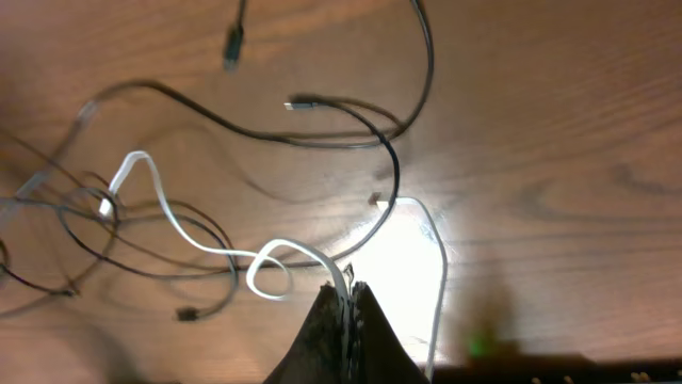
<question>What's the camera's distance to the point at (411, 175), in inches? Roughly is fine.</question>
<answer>13 inches.</answer>
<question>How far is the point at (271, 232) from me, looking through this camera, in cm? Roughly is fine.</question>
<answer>38 centimetres.</answer>
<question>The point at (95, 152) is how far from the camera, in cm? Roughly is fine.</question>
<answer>41 centimetres.</answer>
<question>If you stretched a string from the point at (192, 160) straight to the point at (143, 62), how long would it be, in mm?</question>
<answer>112 millimetres.</answer>
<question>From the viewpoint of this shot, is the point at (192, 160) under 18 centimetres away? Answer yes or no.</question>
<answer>No.</answer>
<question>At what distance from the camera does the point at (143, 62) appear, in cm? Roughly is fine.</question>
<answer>36 centimetres.</answer>
